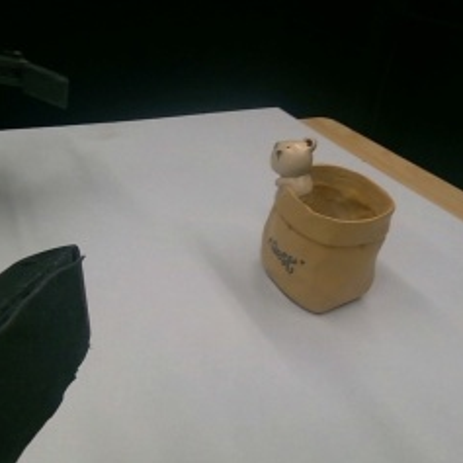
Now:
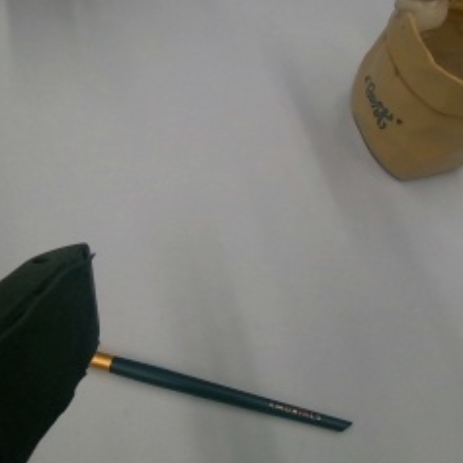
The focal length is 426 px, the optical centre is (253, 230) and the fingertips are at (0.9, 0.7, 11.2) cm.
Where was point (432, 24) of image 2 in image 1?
[304, 191]
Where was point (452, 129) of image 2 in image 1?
[342, 258]
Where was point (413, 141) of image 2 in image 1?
[317, 275]
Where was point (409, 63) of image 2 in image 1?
[296, 217]
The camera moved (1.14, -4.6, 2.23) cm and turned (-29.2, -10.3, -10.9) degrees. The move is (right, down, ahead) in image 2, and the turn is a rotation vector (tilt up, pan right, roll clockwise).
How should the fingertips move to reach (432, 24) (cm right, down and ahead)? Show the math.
Same point in image 1: (304, 191)
Lens distortion: small
Without the rotation = (304, 191) rotated by (29.2, 10.3, 10.9) degrees = (437, -46)
Shift in y = -46 - 24 = -70 px
Pixels from centre = -46 - 230 = -276 px
Depth = (focal length * move down - pixels from centre * move ahead) / shift = (426 * (-4.6) - (-276) * 2.23) / (-70) = (-1959.6 - (-615.48)) / (-70) = -1344.12 / (-70) = 19.2 cm
Right of the camera = (x - centre x) * depth / focal length = (432 - 253) * 19.2 / 426 = 8.1 cm
Down from the camera = (y - centre y) * depth / focal length = (24 - 230) * 19.2 / 426 = -9.3 cm
From the fingertips = (right, down, depth) - fingertips = (8.1, -9.3, 19.2) - (0.9, 0.7, 11.2) = (7.2, -10.0, 8.0) cm
Would closing now pinch that exact spot? no
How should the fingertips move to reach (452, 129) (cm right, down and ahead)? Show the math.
Same point in image 1: (342, 258)
Lens distortion: small
Without the rotation = (342, 258) rotated by (29.2, 10.3, 10.9) degrees = (455, 52)
Shift in y = 52 - 129 = -77 px
Pixels from centre = 52 - 230 = -178 px
Depth = (focal length * move down - pixels from centre * move ahead) / shift = (426 * (-4.6) - (-178) * 2.23) / (-77) = (-1959.6 - (-396.94)) / (-77) = -1562.66 / (-77) = 20.3 cm
Right of the camera = (x - centre x) * depth / focal length = (452 - 253) * 20.3 / 426 = 9.5 cm
Down from the camera = (y - centre y) * depth / focal length = (129 - 230) * 20.3 / 426 = -4.8 cm
From the fingertips = (right, down, depth) - fingertips = (9.5, -4.8, 20.3) - (0.9, 0.7, 11.2) = (8.6, -5.5, 9.1) cm
Would closing now pinch that exact spot? no
